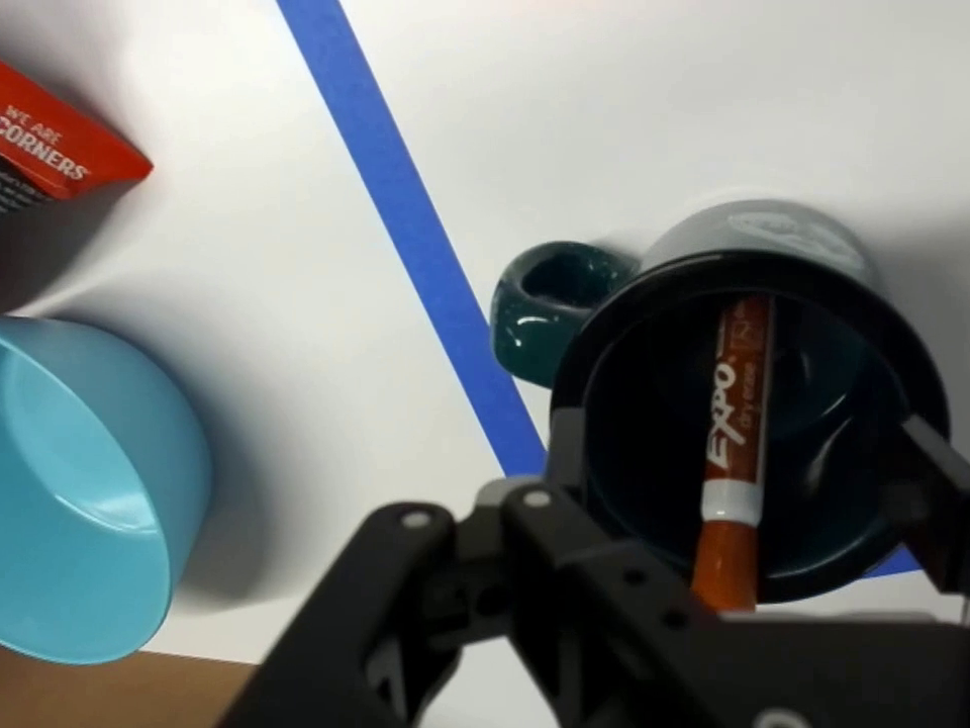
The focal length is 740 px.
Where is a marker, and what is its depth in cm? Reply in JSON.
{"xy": [744, 404], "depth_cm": 21.5}
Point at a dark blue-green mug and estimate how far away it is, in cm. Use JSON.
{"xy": [850, 557], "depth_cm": 20.2}
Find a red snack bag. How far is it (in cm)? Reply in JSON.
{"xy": [41, 132], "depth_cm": 28.1}
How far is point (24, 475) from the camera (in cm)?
39.0
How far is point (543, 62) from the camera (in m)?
0.25
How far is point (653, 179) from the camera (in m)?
0.26
